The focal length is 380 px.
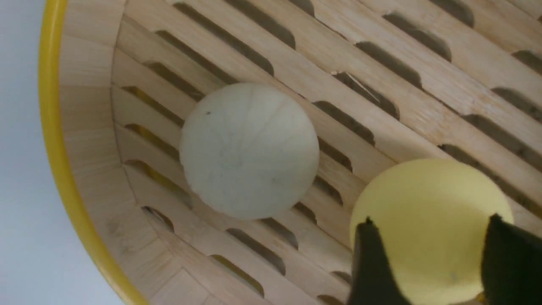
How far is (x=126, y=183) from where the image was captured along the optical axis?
0.17 meters

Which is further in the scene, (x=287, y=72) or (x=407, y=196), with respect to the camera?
(x=287, y=72)

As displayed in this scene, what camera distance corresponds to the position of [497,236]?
0.323ft

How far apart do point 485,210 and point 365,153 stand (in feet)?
0.17

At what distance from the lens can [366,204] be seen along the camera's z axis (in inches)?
5.01

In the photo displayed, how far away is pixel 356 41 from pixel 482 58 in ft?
0.15

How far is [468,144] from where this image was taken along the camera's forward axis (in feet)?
0.48

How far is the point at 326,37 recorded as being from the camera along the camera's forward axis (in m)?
0.15

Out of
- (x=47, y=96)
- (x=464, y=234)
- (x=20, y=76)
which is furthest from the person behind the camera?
(x=20, y=76)

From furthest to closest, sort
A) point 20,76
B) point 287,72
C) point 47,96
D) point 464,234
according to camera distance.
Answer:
point 20,76
point 287,72
point 47,96
point 464,234

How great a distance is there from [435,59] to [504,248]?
0.08 metres

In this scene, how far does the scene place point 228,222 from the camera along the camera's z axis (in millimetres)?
171

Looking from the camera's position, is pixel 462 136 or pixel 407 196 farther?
pixel 462 136

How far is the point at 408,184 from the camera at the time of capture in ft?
0.39

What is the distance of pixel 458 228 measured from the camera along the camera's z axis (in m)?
0.11

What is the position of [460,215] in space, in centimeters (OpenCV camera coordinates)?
(5.4, 1.7, 11.4)

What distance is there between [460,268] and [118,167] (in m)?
0.14

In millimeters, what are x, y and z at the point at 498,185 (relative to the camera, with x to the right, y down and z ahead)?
(84, 10, 148)

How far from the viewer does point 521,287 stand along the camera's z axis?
0.09 metres

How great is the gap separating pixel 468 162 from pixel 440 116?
21 millimetres

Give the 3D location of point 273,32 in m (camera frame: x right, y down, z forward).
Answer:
(-0.002, -0.051, 0.154)

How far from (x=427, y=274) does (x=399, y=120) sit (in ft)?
0.20

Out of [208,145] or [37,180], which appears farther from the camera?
[37,180]
